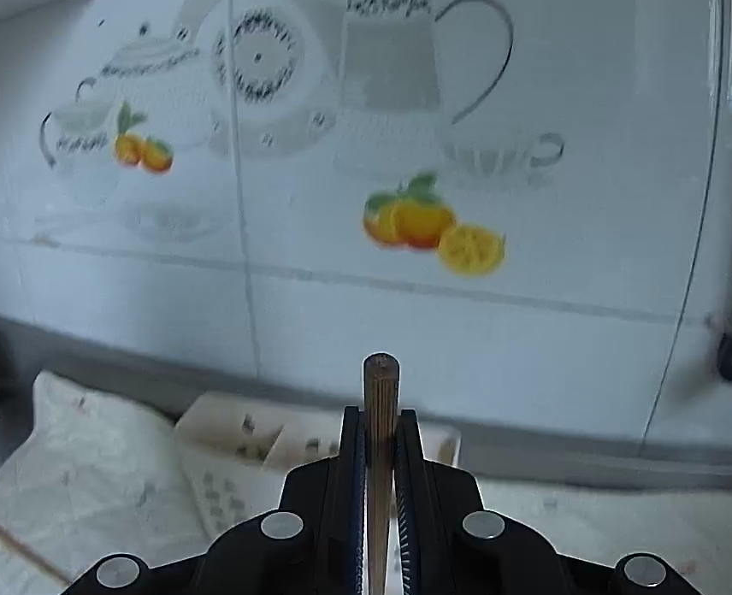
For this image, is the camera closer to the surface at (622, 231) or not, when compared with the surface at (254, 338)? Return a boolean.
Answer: true
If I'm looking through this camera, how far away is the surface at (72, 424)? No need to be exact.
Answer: about 53 centimetres
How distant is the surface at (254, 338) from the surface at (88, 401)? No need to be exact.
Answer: about 23 centimetres
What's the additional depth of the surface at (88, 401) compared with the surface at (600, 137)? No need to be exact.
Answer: about 21 centimetres
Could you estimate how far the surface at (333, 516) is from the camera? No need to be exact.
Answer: about 9 centimetres
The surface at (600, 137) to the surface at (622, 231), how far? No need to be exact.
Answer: about 6 centimetres
